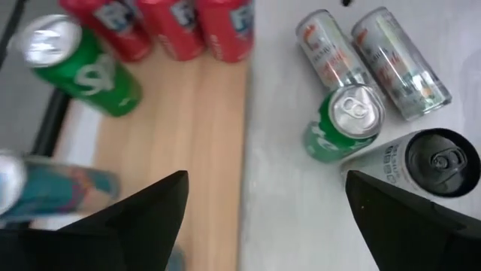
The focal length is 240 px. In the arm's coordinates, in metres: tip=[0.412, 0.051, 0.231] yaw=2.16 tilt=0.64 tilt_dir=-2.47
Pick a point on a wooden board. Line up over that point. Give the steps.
Wooden board: at (181, 132)
Where the gripper would land: (260, 199)
Gap right in the image ≈ -0.101 m
Gap up in the image ≈ 0.082 m
Image right, in the arm's axes = (cos(yaw), sin(yaw)) = (cos(2.16), sin(2.16)) = (-0.556, 0.831)
Image up, in the arm's axes = (-sin(yaw), cos(yaw)) = (-0.831, -0.556)
Move = gap right * image right + gap up * image up = -0.101 * (-0.556, 0.831) + 0.082 * (-0.831, -0.556) = (-0.012, -0.130) m
New position = tip + move = (0.412, 0.051) + (-0.012, -0.130) = (0.400, -0.079) m
Distance to move = sqrt((-0.012)^2 + (-0.130)^2) = 0.131 m
Lined up before the move (within 0.02 m)? 0.131 >= 0.02, so no
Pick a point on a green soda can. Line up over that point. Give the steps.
Green soda can: at (65, 56)
Where the gripper would land: (260, 199)
Gap right in the image ≈ -0.171 m
Gap up in the image ≈ 0.115 m
Image right, in the arm's axes = (cos(yaw), sin(yaw)) = (cos(2.16), sin(2.16)) = (-0.556, 0.831)
Image up, in the arm's axes = (-sin(yaw), cos(yaw)) = (-0.831, -0.556)
Move = gap right * image right + gap up * image up = -0.171 * (-0.556, 0.831) + 0.115 * (-0.831, -0.556) = (0.000, -0.206) m
New position = tip + move = (0.412, 0.051) + (0.000, -0.206) = (0.412, -0.155) m
Distance to move = sqrt(0.000^2 + (-0.206)^2) = 0.206 m
Lined up before the move (within 0.02 m)? 0.206 >= 0.02, so no
